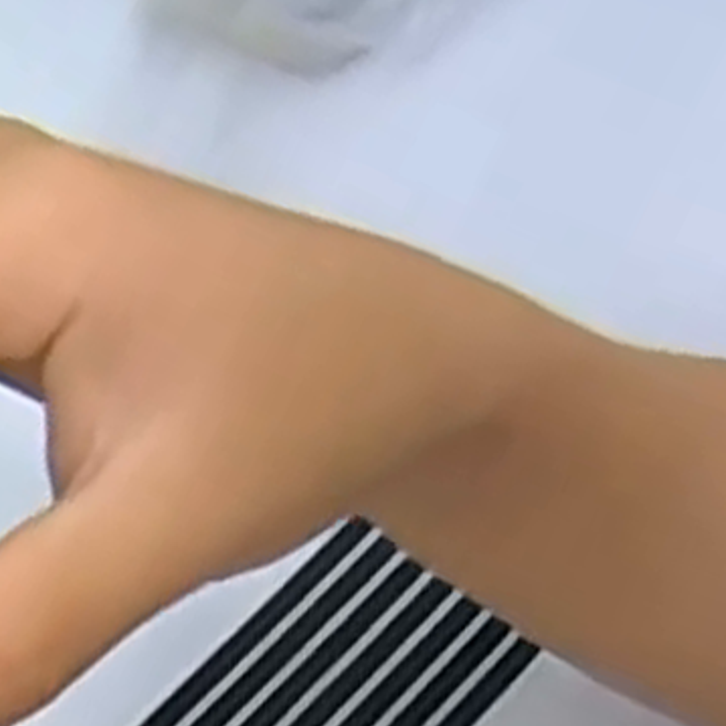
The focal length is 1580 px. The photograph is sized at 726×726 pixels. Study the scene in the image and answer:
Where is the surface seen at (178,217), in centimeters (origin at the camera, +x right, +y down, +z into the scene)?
(-2.4, -1.9, 20.5)

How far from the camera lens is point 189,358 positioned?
19.4 cm

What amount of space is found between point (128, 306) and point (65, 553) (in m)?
0.03

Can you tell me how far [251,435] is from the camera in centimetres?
20.0

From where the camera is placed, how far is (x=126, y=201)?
19.5 centimetres

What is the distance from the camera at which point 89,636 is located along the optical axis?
0.594 ft

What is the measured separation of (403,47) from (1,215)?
35.3 centimetres

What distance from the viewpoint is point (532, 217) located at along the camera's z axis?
60.9cm

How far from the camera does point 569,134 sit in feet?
1.92

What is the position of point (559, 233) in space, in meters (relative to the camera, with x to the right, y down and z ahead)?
(0.075, -0.050, 0.613)

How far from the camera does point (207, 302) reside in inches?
7.84

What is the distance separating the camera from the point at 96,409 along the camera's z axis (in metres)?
0.19

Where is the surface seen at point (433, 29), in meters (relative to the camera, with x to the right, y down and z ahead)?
(0.023, -0.109, 0.511)

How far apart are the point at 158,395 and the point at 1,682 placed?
0.04 metres

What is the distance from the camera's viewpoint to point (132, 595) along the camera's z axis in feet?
0.61
